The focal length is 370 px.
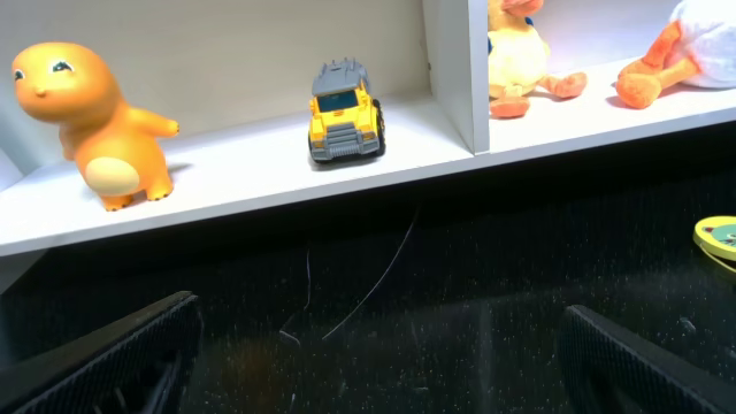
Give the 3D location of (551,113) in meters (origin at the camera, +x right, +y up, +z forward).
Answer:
(0.168, 0.083, 0.325)

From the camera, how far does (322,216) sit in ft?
1.413

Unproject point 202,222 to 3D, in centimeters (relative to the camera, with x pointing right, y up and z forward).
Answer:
(-19.7, -1.8, 46.8)

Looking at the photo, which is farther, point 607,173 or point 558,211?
point 607,173

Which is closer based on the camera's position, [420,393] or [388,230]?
[420,393]

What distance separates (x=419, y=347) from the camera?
263mm

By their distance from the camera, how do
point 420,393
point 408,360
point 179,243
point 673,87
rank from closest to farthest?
point 420,393, point 408,360, point 673,87, point 179,243

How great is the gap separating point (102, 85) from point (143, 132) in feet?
0.152

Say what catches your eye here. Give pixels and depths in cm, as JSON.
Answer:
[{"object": "shelf", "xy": [247, 173], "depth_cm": 34.4}]

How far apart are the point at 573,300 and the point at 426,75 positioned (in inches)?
11.35

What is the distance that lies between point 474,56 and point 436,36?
0.118 m

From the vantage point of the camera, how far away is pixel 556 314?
262 mm

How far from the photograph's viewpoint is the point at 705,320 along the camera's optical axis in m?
0.237

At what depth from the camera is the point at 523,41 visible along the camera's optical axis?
0.334 metres

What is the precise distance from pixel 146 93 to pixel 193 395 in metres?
0.352

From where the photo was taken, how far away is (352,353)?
10.65 inches

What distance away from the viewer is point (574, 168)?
407 millimetres

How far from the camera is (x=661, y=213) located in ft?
1.061
